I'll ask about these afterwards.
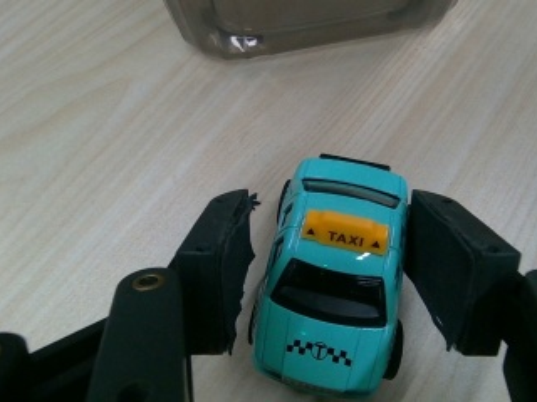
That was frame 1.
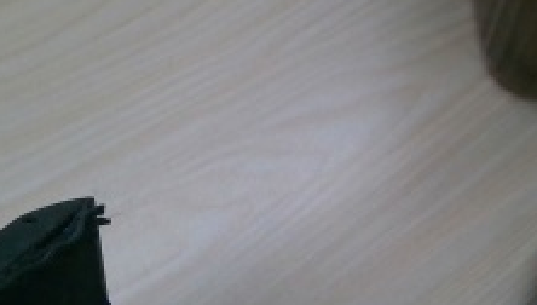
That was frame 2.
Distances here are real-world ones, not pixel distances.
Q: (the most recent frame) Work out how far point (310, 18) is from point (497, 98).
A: About 99 mm.
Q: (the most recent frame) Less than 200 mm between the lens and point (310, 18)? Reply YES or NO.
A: NO.
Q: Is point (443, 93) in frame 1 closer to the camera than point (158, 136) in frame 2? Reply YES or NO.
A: YES.
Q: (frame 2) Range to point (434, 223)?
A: About 205 mm.
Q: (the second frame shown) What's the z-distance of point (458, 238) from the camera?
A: About 201 mm.
